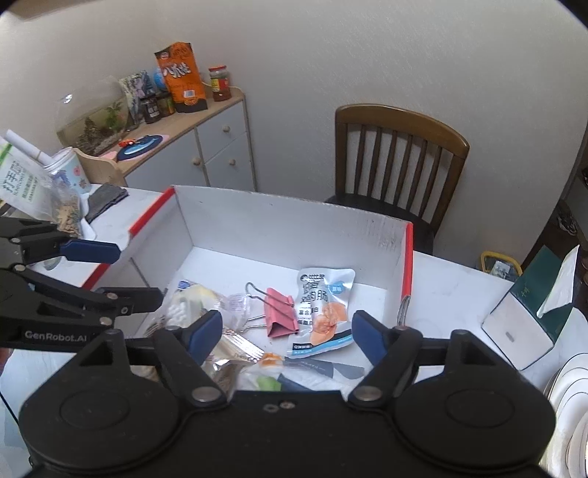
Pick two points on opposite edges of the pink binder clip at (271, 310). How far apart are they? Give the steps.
Actual size: about 5.4 cm
Opposite edges: (271, 337), (272, 288)
Size in pixels = sqrt((272 - 271)^2 + (337 - 288)^2) = 49 px
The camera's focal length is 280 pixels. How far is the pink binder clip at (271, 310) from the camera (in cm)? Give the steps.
Depth = focal length * actual size / size in pixels = 280 * 5.4 / 49 = 30.9 cm
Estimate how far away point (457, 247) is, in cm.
102.4
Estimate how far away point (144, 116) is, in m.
0.78
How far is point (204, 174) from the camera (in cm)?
84.4
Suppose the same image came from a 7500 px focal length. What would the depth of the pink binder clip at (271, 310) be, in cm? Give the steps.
Depth = focal length * actual size / size in pixels = 7500 * 5.4 / 49 = 826.5 cm
